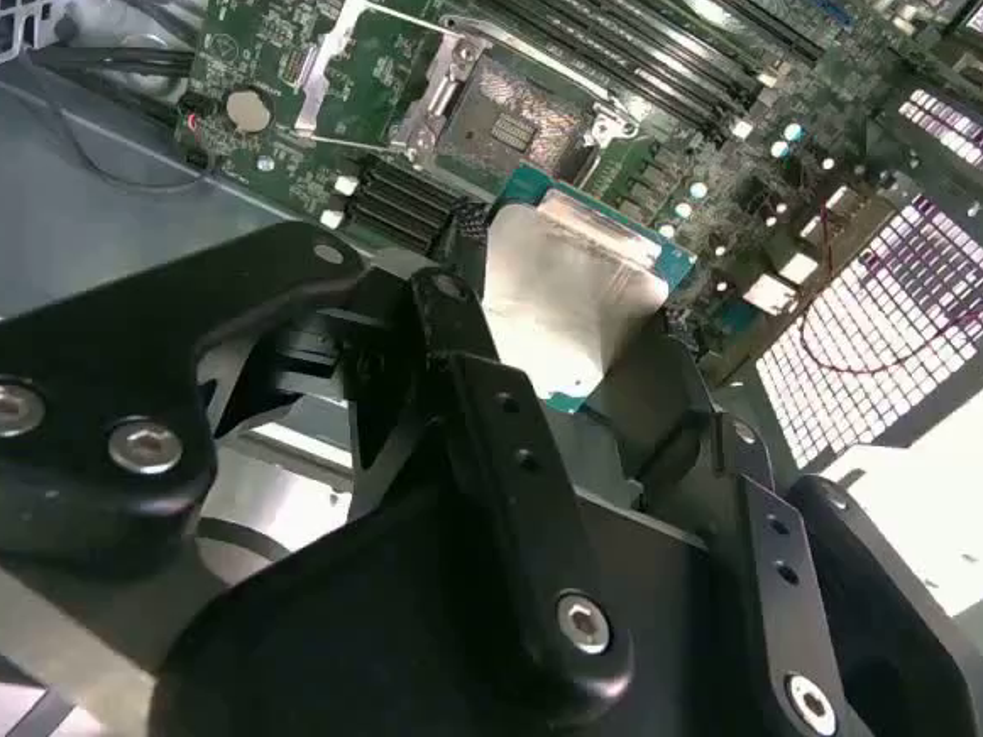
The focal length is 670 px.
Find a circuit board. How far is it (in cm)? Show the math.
Location: (691, 73)
Endpoints: (180, 131), (865, 131)
Size in pixels = 865 - 180 = 685 px
Actual size: about 32.7 cm
Depth = focal length * actual size / size in pixels = 670 * 32.7 / 685 = 32.0 cm
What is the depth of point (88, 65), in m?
0.312
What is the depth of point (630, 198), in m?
0.335
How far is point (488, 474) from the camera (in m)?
0.073
